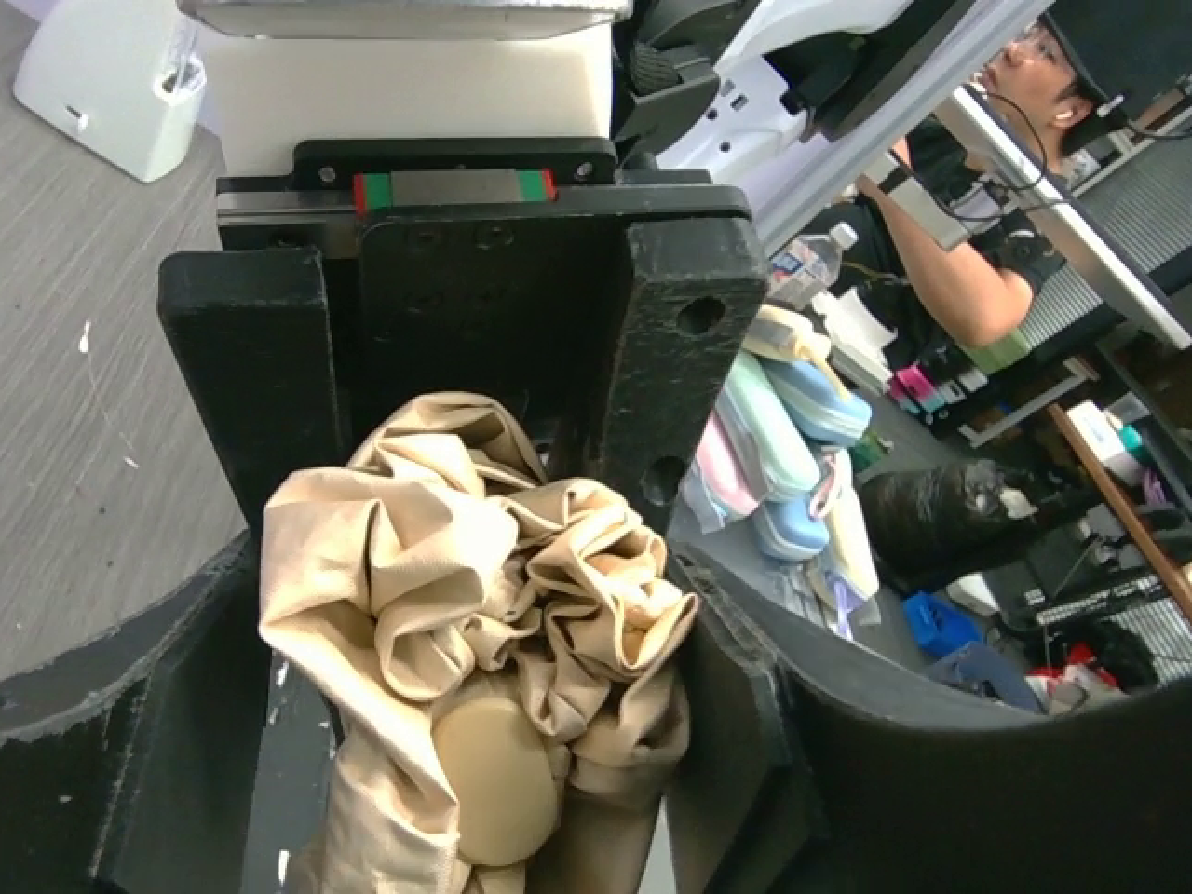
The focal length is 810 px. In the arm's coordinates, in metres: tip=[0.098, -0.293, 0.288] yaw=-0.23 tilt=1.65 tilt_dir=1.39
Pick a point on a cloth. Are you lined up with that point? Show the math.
Cloth: pixel (453, 568)
Where the gripper would land if it went straight down: (472, 548)
Offset right in the image ≈ -0.029 m
Offset up in the image ≈ -0.042 m
Image right, in the arm's axes = (cos(yaw), sin(yaw)) = (cos(-0.23), sin(-0.23)) = (0.974, -0.228)
Image up, in the arm's axes = (-sin(yaw), cos(yaw)) = (0.228, 0.974)
Move = offset right · image right + offset up · image up = -0.029 · (0.974, -0.228) + (-0.042) · (0.228, 0.974) = (-0.038, -0.034) m
Goal = tip + move = (0.098, -0.293) + (-0.038, -0.034) = (0.060, -0.327) m
Distance to move = √((-0.038)² + (-0.034)²) = 0.051 m
Lined up (within 0.02 m)? 0.051 ≥ 0.02, so no
